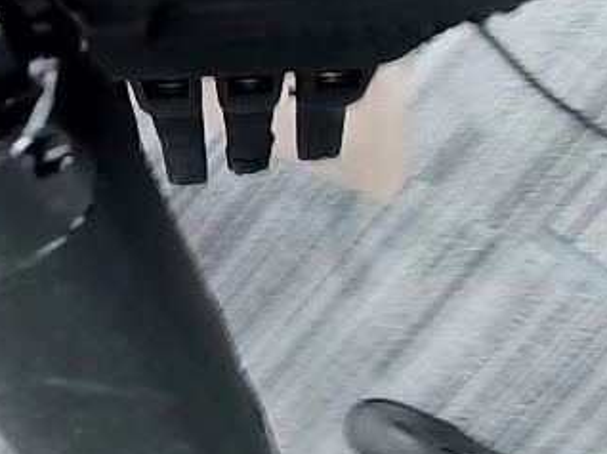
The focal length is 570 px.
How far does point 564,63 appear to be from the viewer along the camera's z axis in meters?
0.599

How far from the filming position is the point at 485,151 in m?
0.598

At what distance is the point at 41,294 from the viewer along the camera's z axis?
6.2cm

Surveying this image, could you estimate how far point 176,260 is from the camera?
0.250 ft

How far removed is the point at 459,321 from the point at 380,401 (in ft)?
0.347

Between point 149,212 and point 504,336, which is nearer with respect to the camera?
point 149,212

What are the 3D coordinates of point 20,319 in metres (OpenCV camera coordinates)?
(-0.032, 0.011, 0.062)

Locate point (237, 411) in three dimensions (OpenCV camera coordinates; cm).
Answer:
(-1.0, 2.7, 8.7)

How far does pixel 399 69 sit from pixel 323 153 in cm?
49.3

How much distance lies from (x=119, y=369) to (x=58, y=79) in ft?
0.118

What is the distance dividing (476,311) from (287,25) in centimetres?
55.4

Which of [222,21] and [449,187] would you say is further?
[449,187]

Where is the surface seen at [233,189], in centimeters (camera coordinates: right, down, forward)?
(-7.7, -4.1, 63.1)

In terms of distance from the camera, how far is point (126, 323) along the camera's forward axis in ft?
0.227

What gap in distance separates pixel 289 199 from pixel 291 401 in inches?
8.17

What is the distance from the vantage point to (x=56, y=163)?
58 mm

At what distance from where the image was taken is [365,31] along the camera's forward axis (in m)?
0.069

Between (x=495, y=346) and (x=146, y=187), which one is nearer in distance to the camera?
(x=146, y=187)

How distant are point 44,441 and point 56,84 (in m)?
0.046

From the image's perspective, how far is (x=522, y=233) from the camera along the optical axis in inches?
23.12

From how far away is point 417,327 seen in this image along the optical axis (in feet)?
1.944
